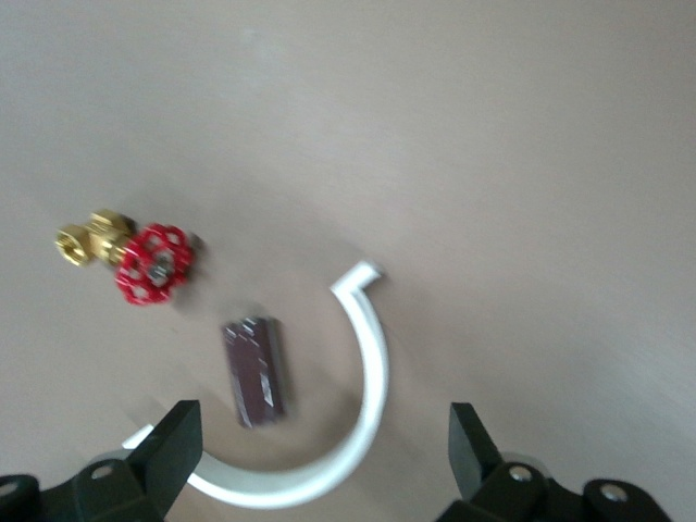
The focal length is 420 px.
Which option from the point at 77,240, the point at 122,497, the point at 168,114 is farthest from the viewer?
the point at 168,114

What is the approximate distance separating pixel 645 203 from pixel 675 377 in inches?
3.81

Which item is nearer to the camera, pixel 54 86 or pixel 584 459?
pixel 584 459

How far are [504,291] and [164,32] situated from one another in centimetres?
26.8

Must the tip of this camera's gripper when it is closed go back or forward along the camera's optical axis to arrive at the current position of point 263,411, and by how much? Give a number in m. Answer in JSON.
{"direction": "forward", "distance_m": 0.085}

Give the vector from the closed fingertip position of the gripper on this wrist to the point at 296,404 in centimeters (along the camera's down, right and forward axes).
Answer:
(2.6, -2.5, 10.5)

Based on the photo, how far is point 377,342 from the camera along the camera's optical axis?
23.9 cm

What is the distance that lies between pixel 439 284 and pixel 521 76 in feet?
0.410

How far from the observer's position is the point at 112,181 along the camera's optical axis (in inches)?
11.14

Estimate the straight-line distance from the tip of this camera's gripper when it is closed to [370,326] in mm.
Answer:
79

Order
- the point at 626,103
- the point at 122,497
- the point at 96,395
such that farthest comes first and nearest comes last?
1. the point at 96,395
2. the point at 626,103
3. the point at 122,497

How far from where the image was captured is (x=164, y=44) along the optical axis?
27.0 centimetres

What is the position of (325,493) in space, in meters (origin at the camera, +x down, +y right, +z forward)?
(0.146, -0.017, 0.269)

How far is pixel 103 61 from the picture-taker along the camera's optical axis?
27.8cm

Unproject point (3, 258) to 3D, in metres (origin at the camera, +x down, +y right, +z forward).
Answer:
(-0.005, -0.252, 0.302)

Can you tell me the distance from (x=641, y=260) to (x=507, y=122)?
0.346 feet

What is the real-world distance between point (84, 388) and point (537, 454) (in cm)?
30.5

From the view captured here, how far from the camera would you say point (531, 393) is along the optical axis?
243 millimetres

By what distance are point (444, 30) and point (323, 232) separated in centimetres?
13.5

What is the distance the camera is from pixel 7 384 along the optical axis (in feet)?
1.012

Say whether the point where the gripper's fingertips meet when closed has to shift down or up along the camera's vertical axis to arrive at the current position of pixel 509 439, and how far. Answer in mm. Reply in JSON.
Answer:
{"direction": "down", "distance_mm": 40}

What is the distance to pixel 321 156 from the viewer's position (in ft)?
0.841

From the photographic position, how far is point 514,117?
235 millimetres

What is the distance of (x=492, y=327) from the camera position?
24.5 cm

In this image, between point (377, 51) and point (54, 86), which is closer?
point (377, 51)

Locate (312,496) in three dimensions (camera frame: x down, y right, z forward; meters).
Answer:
(0.135, -0.023, 0.245)

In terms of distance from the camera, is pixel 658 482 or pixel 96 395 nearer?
pixel 658 482
